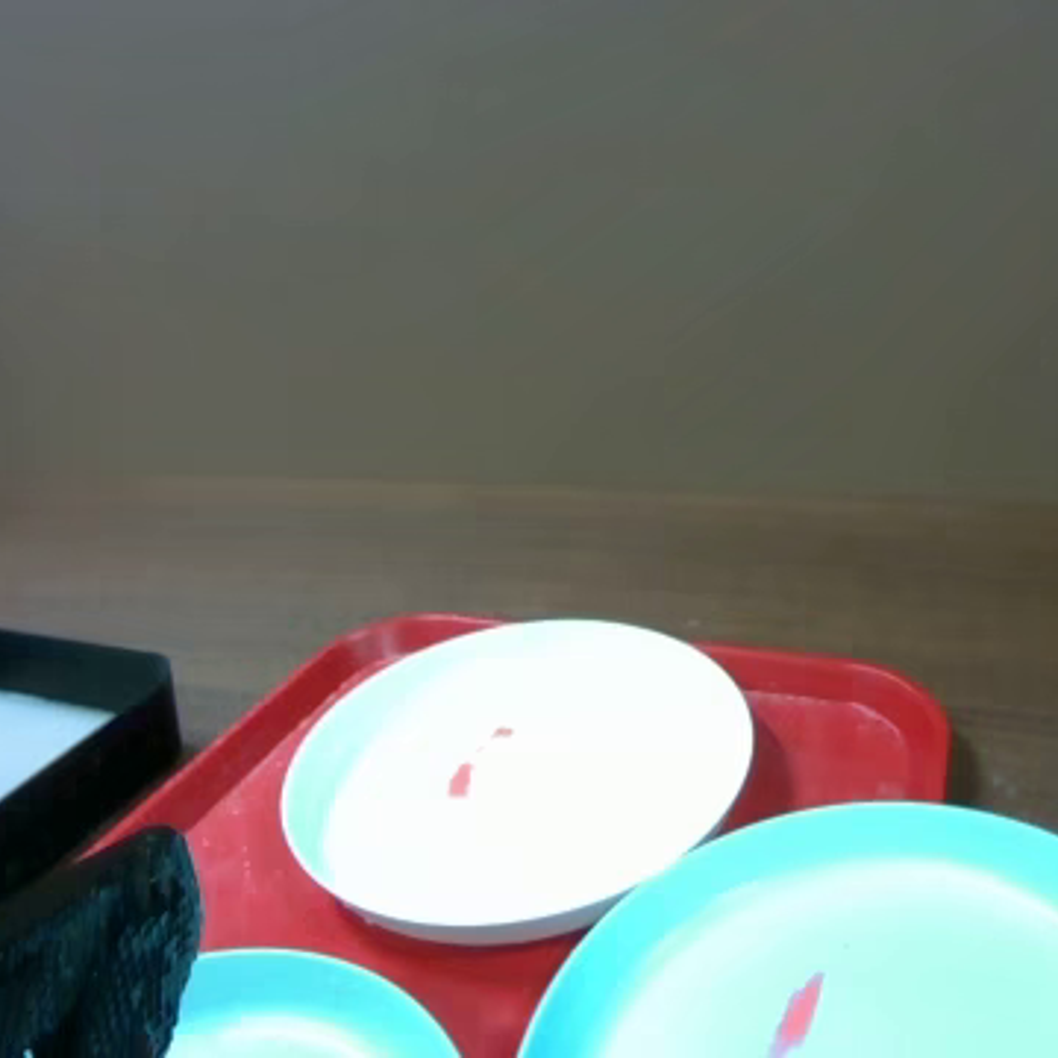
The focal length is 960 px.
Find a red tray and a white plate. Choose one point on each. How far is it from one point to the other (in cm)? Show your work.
Red tray: at (850, 721), depth ≈ 40.9 cm
White plate: at (518, 774), depth ≈ 39.2 cm
Offset in the image plane ≈ 14.1 cm
Depth offset = 40.9 - 39.2 = 1.7 cm
Total distance = √(offset in the image plane² + depth offset²) = √(14.1² + 1.7²) = 14.2 cm
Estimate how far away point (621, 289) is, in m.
0.610
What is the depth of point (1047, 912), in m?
0.296
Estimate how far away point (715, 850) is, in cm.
31.6
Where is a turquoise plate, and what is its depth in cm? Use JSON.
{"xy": [862, 930], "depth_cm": 30.2}
